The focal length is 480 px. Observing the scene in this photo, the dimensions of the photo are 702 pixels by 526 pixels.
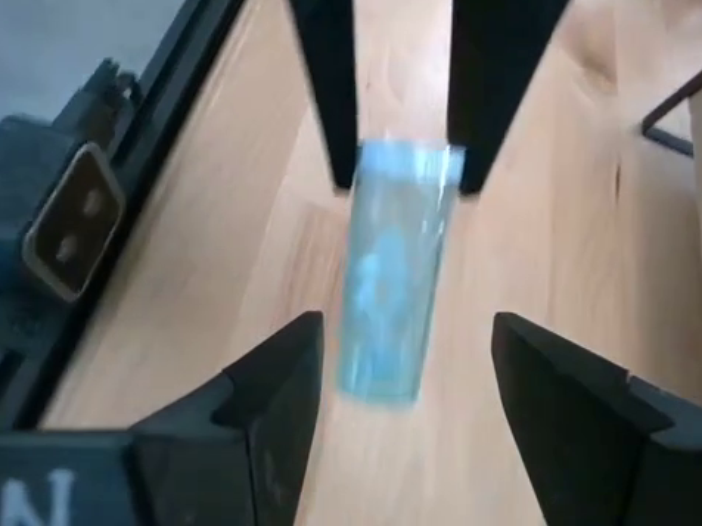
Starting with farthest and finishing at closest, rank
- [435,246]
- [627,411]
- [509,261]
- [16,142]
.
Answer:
[509,261], [16,142], [435,246], [627,411]

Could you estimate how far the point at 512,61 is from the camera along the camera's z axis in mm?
94

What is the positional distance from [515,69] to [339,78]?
0.115ft

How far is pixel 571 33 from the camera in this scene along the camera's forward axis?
32.8cm

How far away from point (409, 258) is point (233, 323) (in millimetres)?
109

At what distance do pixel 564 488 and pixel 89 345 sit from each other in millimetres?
166

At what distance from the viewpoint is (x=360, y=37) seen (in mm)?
275

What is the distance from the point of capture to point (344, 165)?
104 mm

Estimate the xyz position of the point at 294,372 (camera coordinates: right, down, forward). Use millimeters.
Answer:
(-9, 18, 80)

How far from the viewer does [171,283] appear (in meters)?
0.19

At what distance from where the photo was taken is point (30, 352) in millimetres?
169

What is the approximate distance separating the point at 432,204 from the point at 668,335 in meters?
0.21

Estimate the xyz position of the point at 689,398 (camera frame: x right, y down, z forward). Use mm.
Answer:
(165, 66, 230)

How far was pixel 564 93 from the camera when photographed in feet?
0.98

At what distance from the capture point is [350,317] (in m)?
0.11

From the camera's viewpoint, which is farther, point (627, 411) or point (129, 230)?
point (129, 230)

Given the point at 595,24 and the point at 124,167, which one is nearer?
the point at 124,167

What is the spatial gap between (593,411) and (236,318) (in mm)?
149

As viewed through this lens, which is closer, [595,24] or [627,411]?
[627,411]

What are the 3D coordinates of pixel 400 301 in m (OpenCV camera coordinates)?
(0.011, 0.009, 0.108)

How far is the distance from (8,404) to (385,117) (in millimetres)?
206

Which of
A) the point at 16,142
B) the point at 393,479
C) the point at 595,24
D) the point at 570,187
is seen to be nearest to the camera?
the point at 16,142

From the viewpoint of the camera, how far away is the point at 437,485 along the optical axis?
0.610ft
